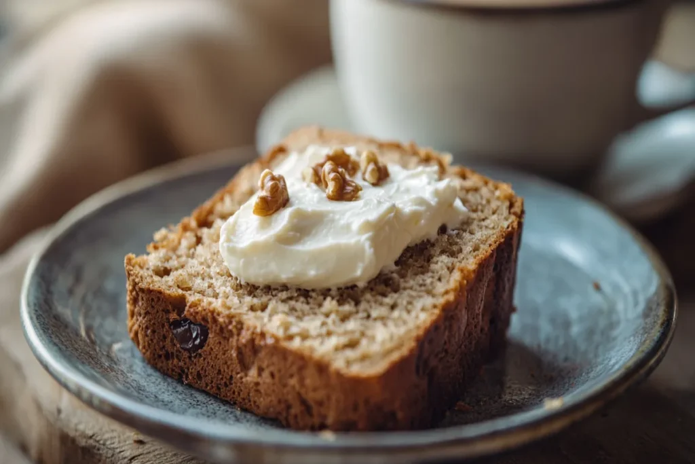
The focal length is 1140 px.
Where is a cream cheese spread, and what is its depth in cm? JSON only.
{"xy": [336, 227], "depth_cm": 30.6}
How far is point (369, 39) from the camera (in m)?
0.422
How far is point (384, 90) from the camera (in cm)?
43.1
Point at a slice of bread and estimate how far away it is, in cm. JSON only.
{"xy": [334, 327], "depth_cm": 29.2}
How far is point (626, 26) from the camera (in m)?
0.398
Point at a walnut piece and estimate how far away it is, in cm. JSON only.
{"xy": [334, 158], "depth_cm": 33.3}
